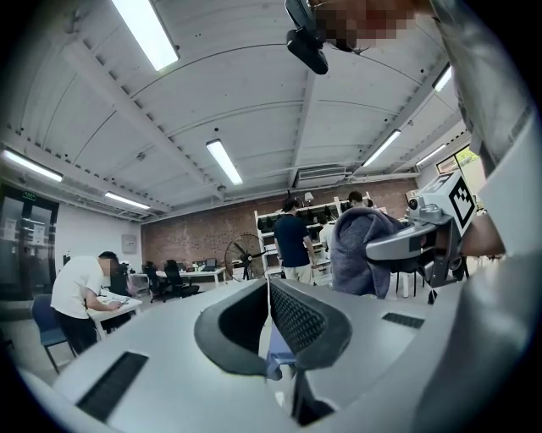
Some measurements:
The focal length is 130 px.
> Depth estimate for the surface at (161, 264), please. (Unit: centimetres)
~337.8 cm
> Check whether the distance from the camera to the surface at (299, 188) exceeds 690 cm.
no
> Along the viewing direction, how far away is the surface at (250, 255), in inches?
~76.1 in
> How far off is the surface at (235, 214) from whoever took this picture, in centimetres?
~358.0 cm
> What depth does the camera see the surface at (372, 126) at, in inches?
~69.3 in
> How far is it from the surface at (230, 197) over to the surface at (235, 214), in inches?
~21.4 in
